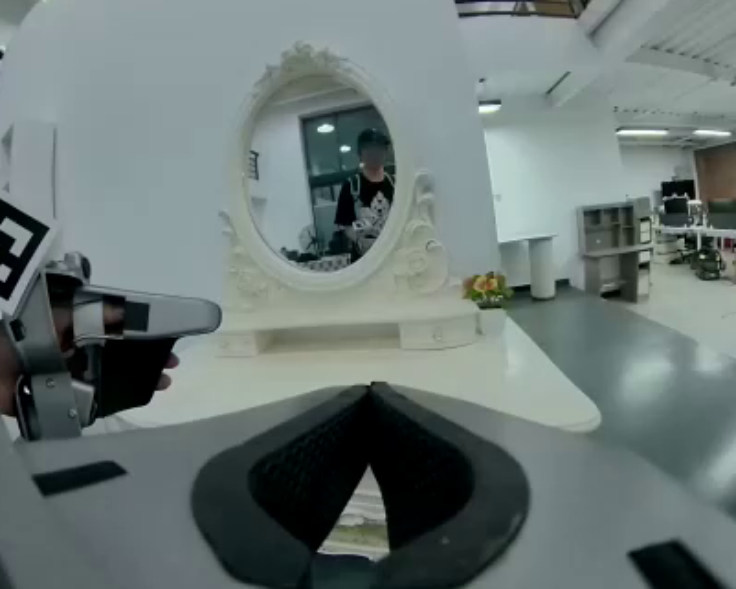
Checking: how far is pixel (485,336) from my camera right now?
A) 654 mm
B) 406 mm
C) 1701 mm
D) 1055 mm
A)
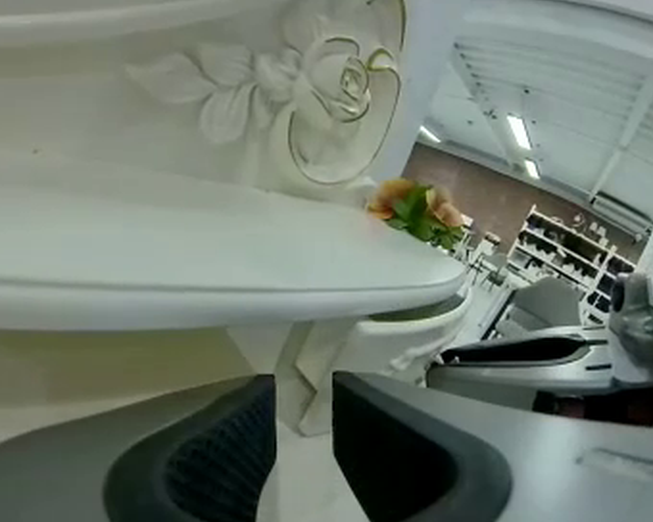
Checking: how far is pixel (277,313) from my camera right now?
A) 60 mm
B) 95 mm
B)
